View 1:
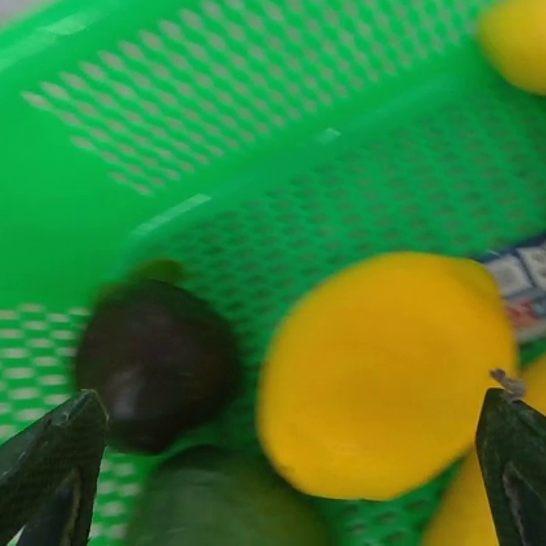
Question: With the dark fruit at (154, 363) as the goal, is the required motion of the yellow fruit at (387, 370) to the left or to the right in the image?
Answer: Left.

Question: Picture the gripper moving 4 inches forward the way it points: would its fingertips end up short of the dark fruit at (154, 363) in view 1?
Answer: No.

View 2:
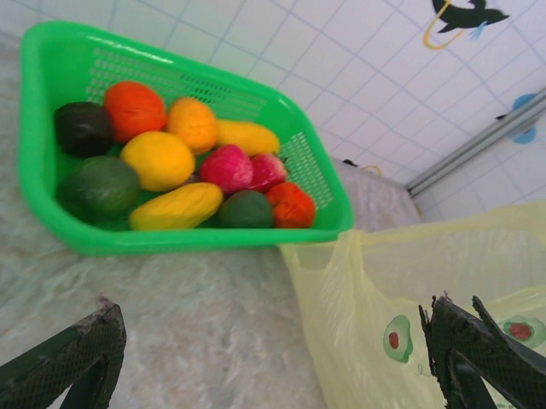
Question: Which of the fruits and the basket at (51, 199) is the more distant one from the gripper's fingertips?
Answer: The fruits.

